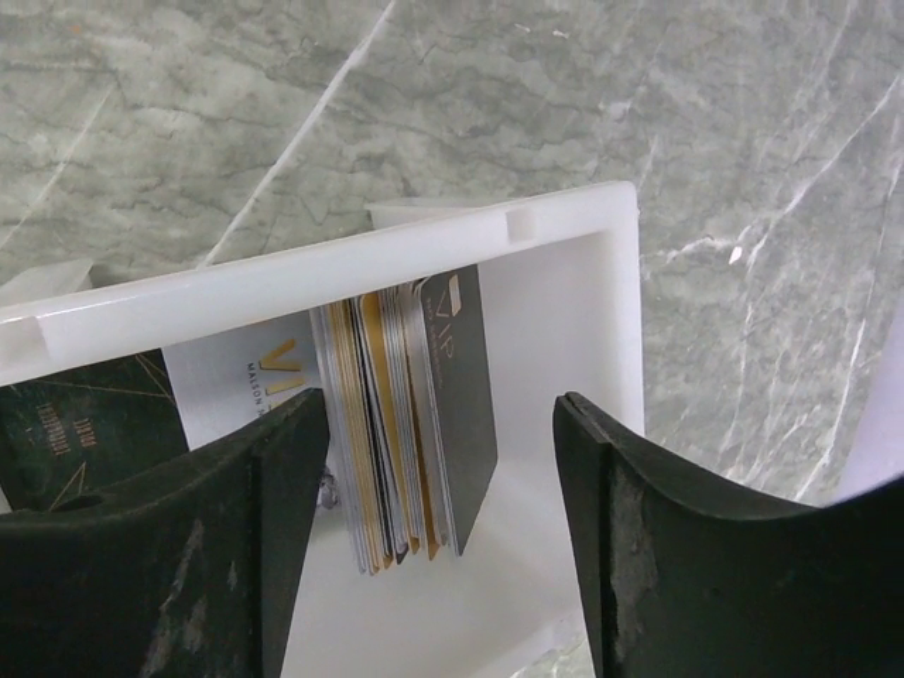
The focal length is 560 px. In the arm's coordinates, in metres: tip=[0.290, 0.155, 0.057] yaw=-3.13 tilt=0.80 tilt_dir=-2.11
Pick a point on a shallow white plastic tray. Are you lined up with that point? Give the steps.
Shallow white plastic tray: at (557, 254)
Spot straight below the gripper: (439, 390)
Offset right in the image ≈ 0.033 m
Offset up in the image ≈ 0.037 m
Image right, in the arm's axes = (cos(yaw), sin(yaw)) = (cos(-3.13), sin(-3.13)) = (-1.000, -0.012)
Image up, in the arm's axes = (-sin(yaw), cos(yaw)) = (0.012, -1.000)
Move = offset right · image right + offset up · image up = 0.033 · (-1.000, -0.012) + 0.037 · (0.012, -1.000) = (-0.033, -0.037) m
New position = tip + move = (0.290, 0.155) + (-0.033, -0.037) = (0.257, 0.118) m
Distance to move = √((-0.033)² + (-0.037)²) = 0.050 m
Lined up (within 0.02 m)? 0.050 ≥ 0.02, so no
